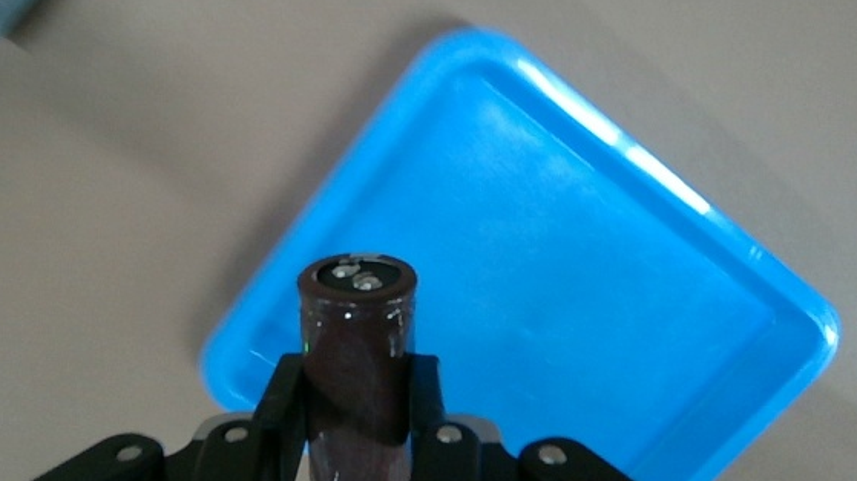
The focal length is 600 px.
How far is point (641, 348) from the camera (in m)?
0.393
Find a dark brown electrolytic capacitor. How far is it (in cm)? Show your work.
Pixel: (356, 294)
Endpoints: (308, 383), (407, 383)
Size in the image = 407 - 308 = 99 px
Actual size: about 2.4 cm
Depth = focal length * actual size / size in the image = 600 * 2.4 / 99 = 14.5 cm
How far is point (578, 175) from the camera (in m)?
0.353
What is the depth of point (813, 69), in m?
0.351
